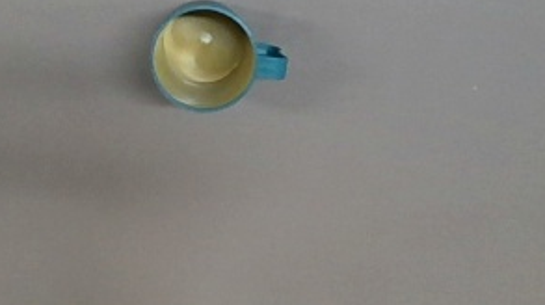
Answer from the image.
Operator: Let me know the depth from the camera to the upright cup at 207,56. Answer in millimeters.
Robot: It's about 635 mm away.
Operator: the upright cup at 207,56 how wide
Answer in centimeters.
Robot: Around 9.0 cm across.
